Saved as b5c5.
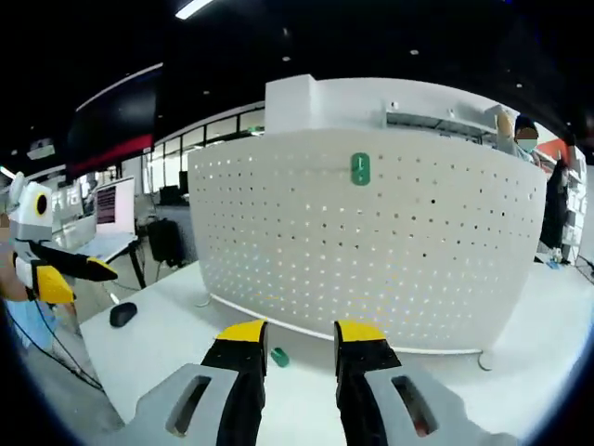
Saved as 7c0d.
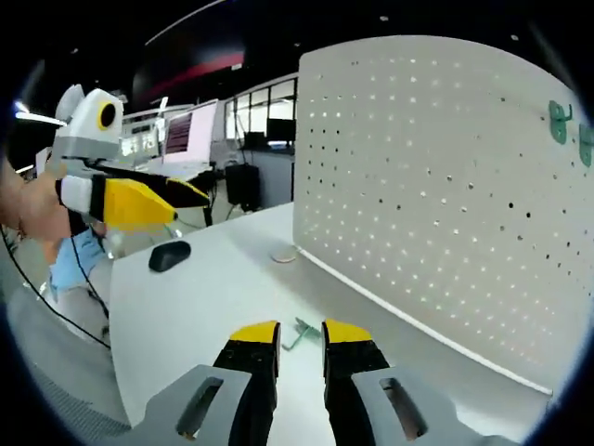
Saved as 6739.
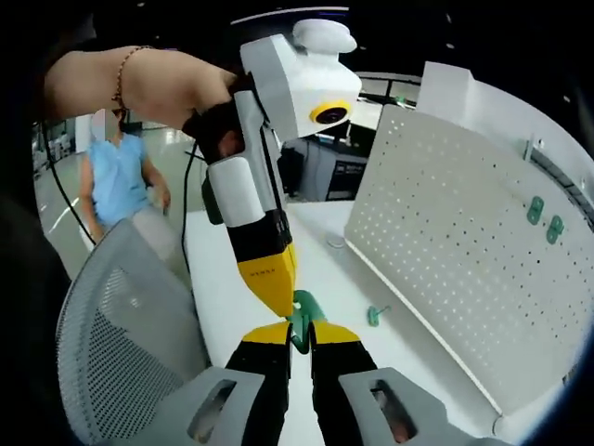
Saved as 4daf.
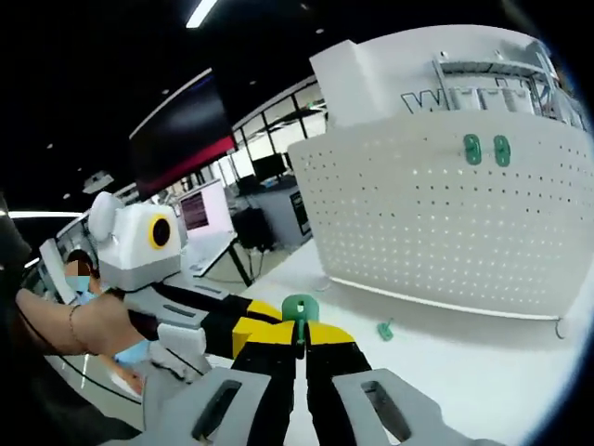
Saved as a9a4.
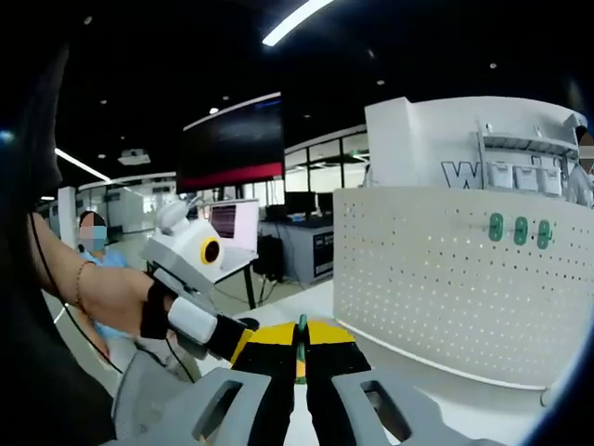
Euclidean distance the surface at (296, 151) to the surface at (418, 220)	520.6cm
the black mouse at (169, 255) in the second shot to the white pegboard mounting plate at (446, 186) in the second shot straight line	45.0cm
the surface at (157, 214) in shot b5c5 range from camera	237.4cm
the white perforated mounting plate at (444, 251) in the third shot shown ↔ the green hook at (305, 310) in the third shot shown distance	31.4cm
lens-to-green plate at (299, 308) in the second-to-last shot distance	12.4cm
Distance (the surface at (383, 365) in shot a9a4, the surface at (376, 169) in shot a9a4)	276.3cm
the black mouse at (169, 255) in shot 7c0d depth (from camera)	32.1cm
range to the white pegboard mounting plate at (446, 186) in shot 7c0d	16.1cm
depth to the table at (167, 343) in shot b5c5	28.7cm
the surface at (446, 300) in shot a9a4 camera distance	27.6cm
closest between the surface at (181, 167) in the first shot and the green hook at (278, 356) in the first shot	the green hook at (278, 356) in the first shot
